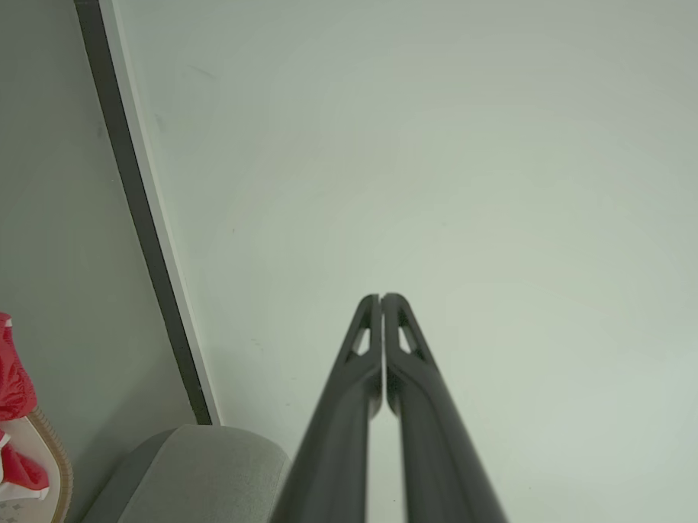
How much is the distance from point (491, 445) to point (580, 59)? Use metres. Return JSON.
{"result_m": 0.924}

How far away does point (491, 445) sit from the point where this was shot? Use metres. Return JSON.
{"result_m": 0.969}

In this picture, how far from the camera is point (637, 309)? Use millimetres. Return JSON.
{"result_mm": 748}

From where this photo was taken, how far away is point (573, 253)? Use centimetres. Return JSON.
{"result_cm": 71.2}

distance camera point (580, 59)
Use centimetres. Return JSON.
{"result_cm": 57.0}

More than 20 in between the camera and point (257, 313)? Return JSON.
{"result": true}

